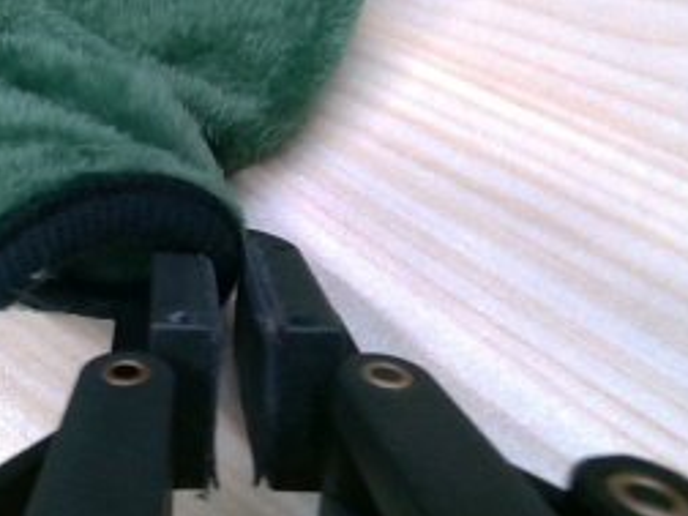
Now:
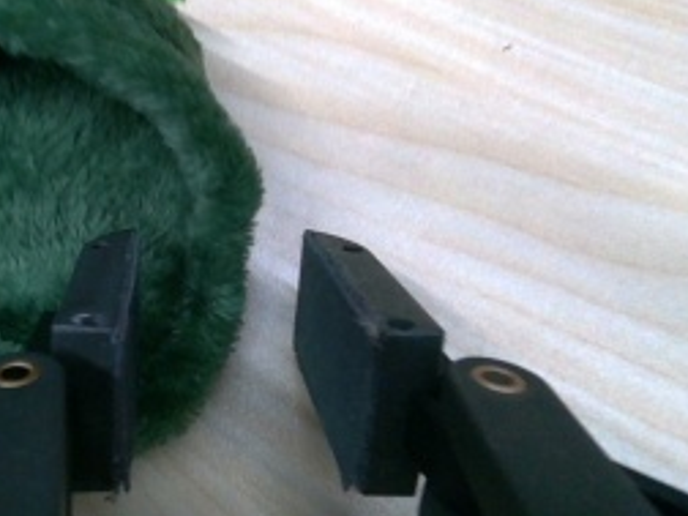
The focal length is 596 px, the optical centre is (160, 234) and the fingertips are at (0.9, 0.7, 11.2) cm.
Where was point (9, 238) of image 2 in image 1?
[132, 6]
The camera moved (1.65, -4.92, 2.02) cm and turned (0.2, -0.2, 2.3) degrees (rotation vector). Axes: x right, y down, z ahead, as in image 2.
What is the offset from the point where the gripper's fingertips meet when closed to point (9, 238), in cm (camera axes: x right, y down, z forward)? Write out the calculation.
Match in image 1: (132, 6)
Lens distortion: small
With the camera's turn undone = (132, 6) rotated by (-0.2, 0.2, -2.3) degrees = (125, 10)
Parallax in y = 10 − 238 = -228 px
Pixels from centre = 10 − 234 = -224 px
Depth = (focal length × move down − pixels from centre × move ahead) / parallax = (596 × (-4.92) − (-224) × 2.02) / (-228) = (-2932.32 − (-452.48)) / (-228) = -2479.84 / (-228) = 10.9 cm
Right of the camera = (x − centre x) × depth / focal length = (9 − 160) × 10.9 / 596 = -2.8 cm
Down from the camera = (y − centre y) × depth / focal length = (238 − 234) × 10.9 / 596 = 0.1 cm
From the fingertips = (right, down, depth) − fingertips = (-2.8, 0.1, 10.9) − (0.9, 0.7, 11.2) = (-3.7, -0.6, -0.3) cm
Would closing now pinch that exact spot? maybe
